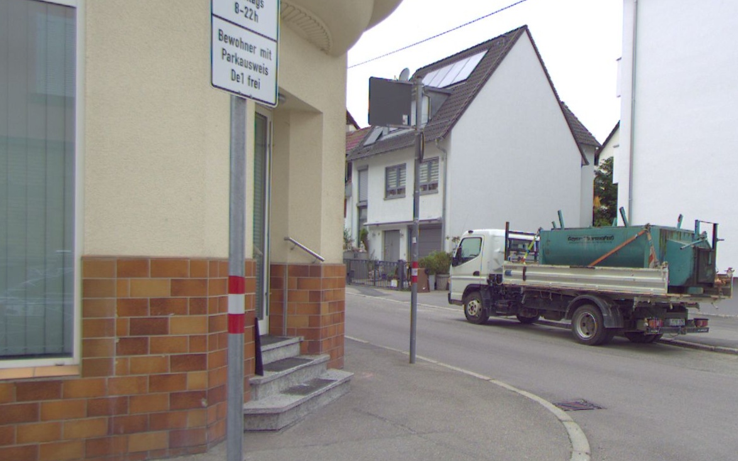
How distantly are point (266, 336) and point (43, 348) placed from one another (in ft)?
7.27

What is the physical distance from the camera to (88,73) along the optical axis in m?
4.16

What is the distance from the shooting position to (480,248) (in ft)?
46.4

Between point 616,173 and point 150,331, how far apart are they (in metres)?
17.7

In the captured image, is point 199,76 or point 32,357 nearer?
point 199,76

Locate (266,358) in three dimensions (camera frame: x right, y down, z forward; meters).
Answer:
(-0.89, 1.08, 5.47)

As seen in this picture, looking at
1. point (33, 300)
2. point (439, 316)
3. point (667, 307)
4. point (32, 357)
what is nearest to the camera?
point (32, 357)

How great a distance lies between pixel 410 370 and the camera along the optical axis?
7.18m

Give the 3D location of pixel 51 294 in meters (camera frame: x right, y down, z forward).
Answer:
(-2.07, 0.42, 4.23)

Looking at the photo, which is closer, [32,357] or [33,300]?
[32,357]

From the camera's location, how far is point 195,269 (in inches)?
169

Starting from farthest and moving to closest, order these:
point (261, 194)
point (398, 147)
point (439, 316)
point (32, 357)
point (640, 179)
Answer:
point (398, 147)
point (640, 179)
point (439, 316)
point (261, 194)
point (32, 357)

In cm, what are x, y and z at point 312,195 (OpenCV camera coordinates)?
(-56, -33, 630)

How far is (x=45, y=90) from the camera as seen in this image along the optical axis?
14.3 ft

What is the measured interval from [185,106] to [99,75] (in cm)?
53

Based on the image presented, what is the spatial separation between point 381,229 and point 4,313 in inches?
1013

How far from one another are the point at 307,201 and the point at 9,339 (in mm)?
2861

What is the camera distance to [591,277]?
11211 mm

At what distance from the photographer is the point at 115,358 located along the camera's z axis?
412cm

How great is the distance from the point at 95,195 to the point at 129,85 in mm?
721

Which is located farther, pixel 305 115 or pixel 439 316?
pixel 439 316

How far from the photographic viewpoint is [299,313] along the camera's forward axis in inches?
245

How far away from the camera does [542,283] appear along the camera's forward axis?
1269 cm
